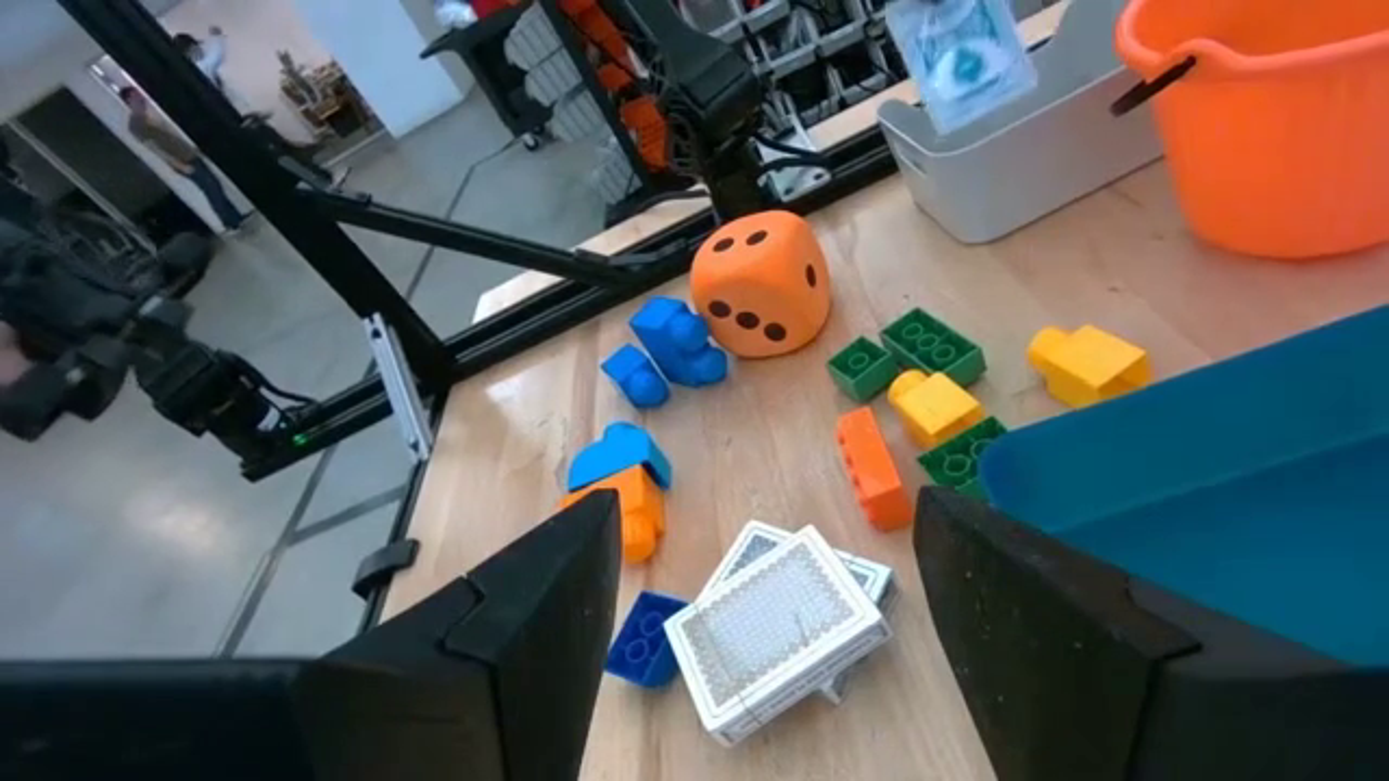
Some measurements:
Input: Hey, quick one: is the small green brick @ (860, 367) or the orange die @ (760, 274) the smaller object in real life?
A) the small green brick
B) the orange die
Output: A) the small green brick
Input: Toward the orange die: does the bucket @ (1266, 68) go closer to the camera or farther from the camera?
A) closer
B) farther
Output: B) farther
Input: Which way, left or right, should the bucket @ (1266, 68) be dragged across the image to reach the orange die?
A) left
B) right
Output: A) left
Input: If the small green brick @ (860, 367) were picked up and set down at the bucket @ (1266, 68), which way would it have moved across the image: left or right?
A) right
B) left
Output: A) right
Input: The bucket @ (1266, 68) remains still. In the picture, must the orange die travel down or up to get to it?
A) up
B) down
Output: A) up
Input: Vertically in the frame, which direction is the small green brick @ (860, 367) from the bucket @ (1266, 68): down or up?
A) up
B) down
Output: B) down
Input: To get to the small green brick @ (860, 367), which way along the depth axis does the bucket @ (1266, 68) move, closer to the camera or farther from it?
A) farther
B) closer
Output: A) farther
